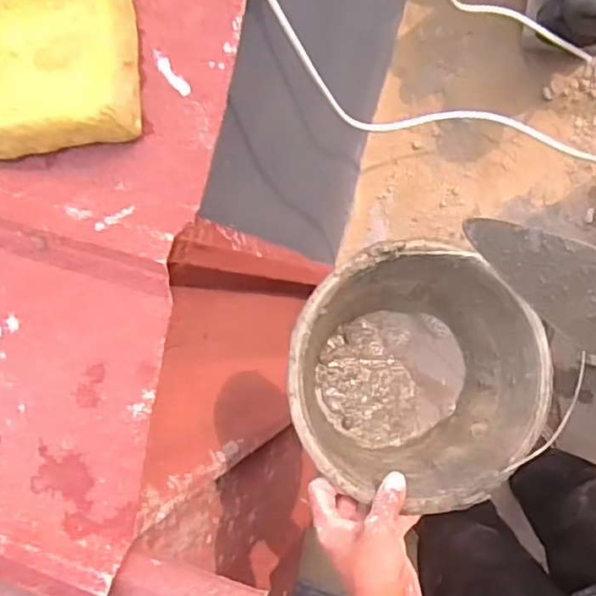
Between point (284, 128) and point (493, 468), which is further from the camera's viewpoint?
point (284, 128)

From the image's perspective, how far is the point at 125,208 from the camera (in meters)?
0.492

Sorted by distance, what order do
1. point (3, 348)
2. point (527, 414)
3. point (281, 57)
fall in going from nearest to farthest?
point (3, 348) → point (527, 414) → point (281, 57)

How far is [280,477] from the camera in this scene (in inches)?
40.26

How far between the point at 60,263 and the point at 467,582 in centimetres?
52.1

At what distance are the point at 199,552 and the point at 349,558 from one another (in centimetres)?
36.6

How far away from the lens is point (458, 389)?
69.5 cm

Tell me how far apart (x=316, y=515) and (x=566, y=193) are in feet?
3.252

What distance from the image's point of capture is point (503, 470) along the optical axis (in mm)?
561

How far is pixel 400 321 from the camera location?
2.348 feet

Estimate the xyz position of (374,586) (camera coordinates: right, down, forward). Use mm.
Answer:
(59, 225, 468)

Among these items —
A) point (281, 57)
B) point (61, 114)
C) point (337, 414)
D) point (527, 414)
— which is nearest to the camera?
point (61, 114)

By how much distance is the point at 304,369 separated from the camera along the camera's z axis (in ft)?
1.840

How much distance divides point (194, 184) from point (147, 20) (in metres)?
0.124

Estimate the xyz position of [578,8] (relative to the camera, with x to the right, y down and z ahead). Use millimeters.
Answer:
(452, -461, 1016)

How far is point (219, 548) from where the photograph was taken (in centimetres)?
84.2

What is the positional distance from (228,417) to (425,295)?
12.69 inches

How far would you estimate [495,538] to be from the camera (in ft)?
2.561

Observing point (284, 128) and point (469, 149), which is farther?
point (469, 149)

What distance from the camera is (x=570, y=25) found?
1.047m

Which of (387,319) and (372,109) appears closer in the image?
(387,319)

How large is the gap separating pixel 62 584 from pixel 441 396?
41.9 centimetres

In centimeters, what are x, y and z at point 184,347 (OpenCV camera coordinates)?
(-12.8, 6.0, 74.5)
